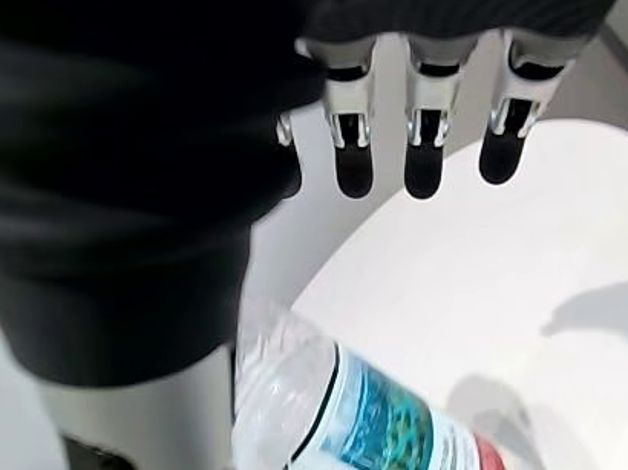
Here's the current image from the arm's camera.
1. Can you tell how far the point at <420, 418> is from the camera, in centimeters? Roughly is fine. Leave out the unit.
15
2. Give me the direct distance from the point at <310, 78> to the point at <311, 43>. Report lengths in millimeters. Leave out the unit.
30
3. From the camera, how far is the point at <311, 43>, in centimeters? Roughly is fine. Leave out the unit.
9
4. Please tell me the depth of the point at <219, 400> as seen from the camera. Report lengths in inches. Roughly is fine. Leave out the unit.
3
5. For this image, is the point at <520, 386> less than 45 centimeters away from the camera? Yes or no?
yes
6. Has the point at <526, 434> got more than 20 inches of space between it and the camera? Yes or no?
no
